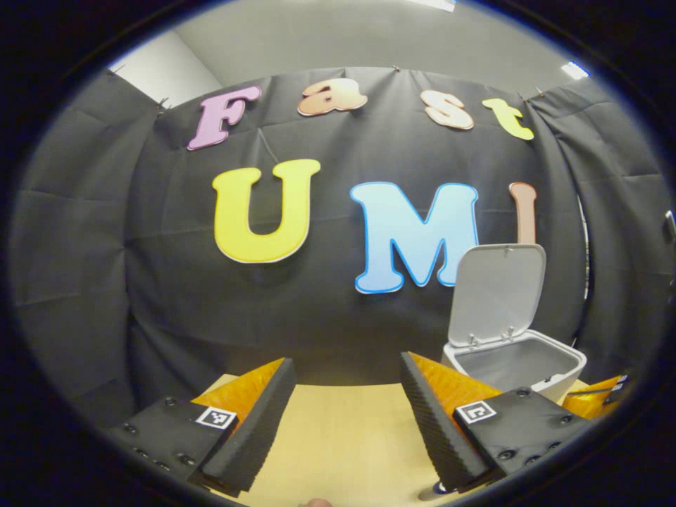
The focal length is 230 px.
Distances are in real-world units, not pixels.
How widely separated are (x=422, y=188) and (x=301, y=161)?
1.163 feet

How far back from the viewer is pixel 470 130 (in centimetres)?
57.1

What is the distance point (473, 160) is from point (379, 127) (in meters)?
0.323

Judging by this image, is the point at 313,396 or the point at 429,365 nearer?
the point at 429,365

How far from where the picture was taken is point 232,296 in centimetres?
60.4

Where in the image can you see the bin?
[515,362]

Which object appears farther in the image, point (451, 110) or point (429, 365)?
point (451, 110)

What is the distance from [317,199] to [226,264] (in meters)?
0.337

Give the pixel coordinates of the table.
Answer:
(343,436)

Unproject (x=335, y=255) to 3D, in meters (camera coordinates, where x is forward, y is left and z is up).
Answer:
(0.593, 0.007, -0.005)

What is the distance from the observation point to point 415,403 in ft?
0.299

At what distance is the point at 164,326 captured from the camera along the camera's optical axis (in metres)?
0.620

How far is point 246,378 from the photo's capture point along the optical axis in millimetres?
104

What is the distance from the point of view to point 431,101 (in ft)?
1.888

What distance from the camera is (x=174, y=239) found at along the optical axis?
1.995 ft

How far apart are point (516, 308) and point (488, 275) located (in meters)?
0.117

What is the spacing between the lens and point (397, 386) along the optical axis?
579 mm

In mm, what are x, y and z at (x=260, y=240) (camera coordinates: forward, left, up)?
(598, 214, 42)
